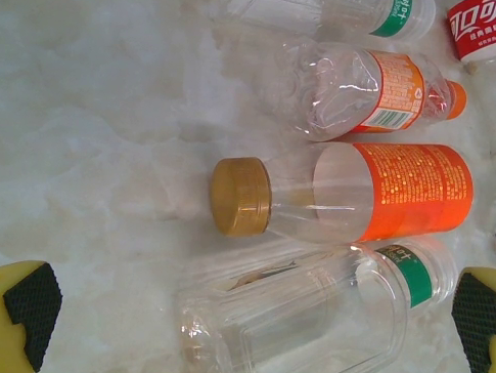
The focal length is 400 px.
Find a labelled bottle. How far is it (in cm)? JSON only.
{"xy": [387, 174], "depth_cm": 21.3}
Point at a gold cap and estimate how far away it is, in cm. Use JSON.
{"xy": [239, 180], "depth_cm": 19.3}
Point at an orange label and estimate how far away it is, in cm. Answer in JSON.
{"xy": [420, 180], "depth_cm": 22.1}
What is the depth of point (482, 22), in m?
0.34
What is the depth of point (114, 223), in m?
0.20
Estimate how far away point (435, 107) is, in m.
0.26
